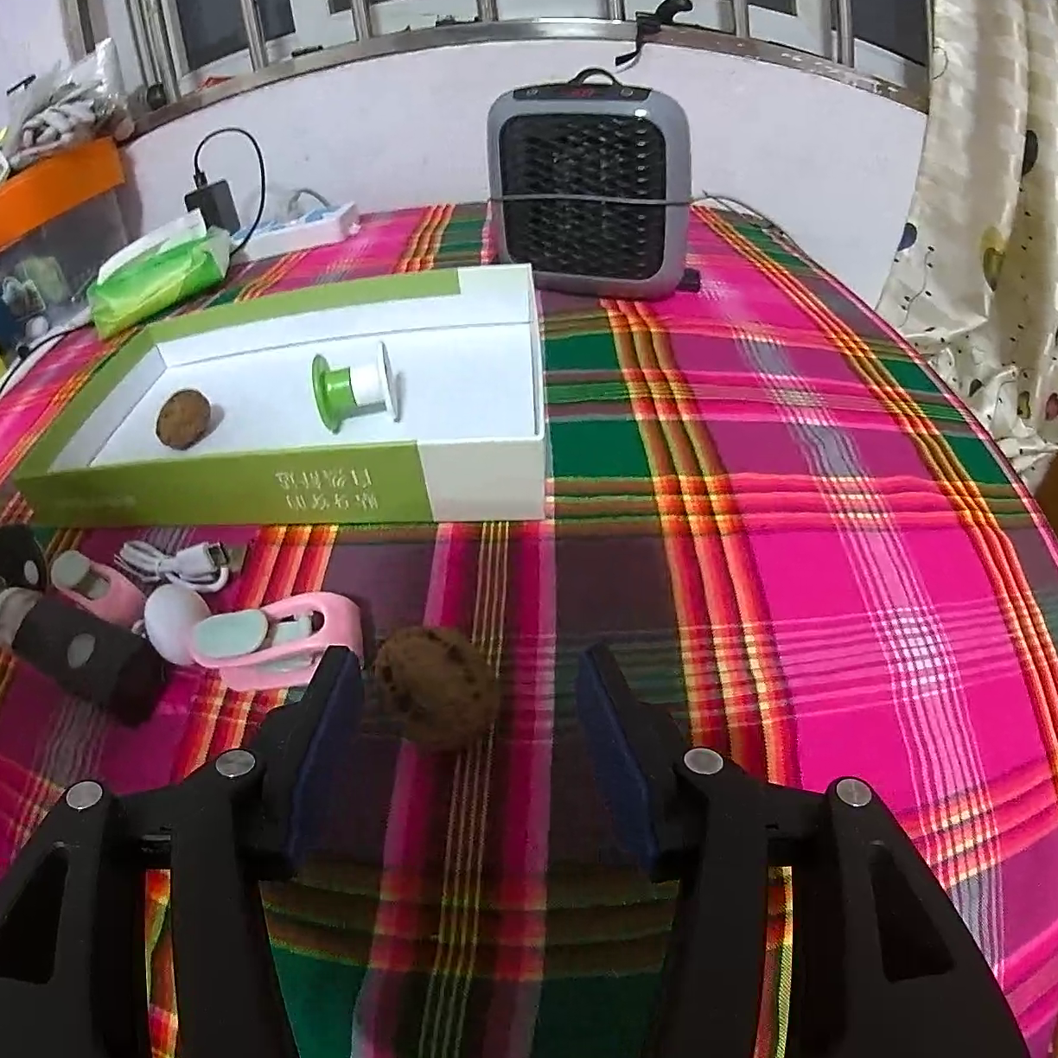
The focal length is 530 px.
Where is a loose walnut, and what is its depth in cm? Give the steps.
Location: (437, 698)
Edge pixels: (393, 632), (478, 737)
Size in the image = √((478 − 393)² + (737 − 632)²) = 135 px
Actual size ≈ 3.2 cm
Depth = focal length × actual size / size in the image = 530 × 3.2 / 135 = 12.6 cm
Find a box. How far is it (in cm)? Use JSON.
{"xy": [485, 482], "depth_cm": 16.4}
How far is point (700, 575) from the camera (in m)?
0.154
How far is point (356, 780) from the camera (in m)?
0.124
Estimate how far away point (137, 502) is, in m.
0.186
